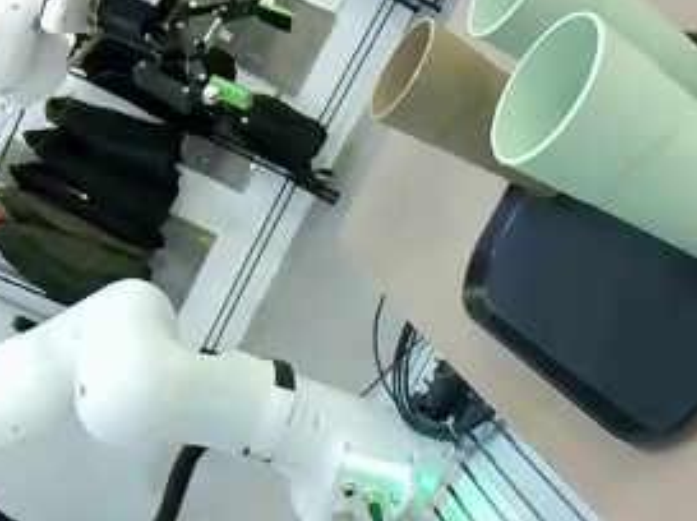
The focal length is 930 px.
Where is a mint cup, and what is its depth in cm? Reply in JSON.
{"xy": [593, 123], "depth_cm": 41.9}
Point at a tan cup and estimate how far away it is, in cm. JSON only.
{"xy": [440, 88], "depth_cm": 62.9}
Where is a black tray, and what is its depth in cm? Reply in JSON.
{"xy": [621, 317], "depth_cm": 59.6}
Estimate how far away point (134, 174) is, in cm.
379.2
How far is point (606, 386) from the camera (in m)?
0.578
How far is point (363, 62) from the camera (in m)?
4.335
